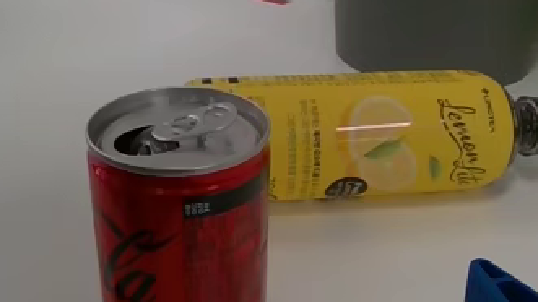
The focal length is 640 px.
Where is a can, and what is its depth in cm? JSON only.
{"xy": [177, 202], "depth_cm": 16.1}
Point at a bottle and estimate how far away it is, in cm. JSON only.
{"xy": [319, 137], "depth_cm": 30.1}
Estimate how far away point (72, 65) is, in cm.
51.6
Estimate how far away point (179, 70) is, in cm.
50.5
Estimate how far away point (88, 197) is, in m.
0.340
